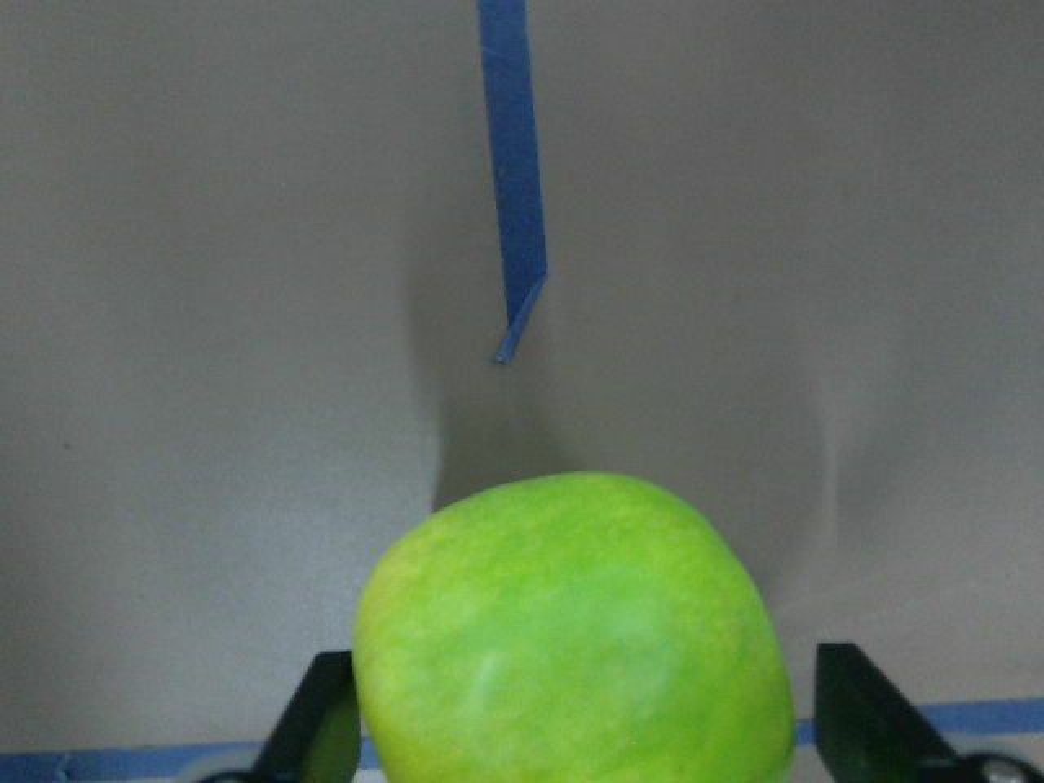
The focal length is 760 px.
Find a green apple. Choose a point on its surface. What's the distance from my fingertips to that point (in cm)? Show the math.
Where the fingertips would meet: pixel (581, 664), depth ≈ 16.0 cm
Green apple: pixel (563, 628), depth ≈ 13.0 cm
Forward = object depth − fingertip depth = 13.0 − 16.0 = -3.0 cm
Right of the fingertips ≈ -0.5 cm
Down from the fingertips ≈ -1.7 cm
Distance = √(forward² + right² + down²) = √((-3.0)² + (-0.5)² + (-1.7)²) = 3.5 cm
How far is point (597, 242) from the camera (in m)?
0.17
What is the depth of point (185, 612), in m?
0.19
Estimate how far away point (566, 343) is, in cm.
17.1
